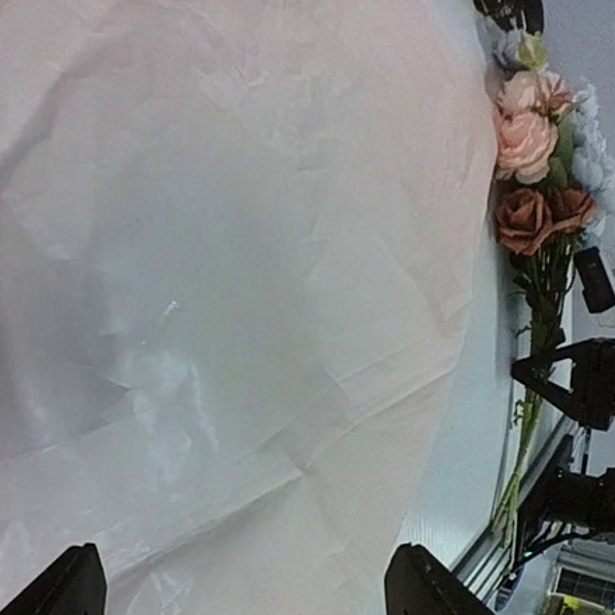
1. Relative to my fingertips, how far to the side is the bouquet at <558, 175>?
Right: 24.3 cm.
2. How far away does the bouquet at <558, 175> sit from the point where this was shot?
Roughly 31.3 cm.
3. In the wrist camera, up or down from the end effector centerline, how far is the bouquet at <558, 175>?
Up: 6.2 cm.
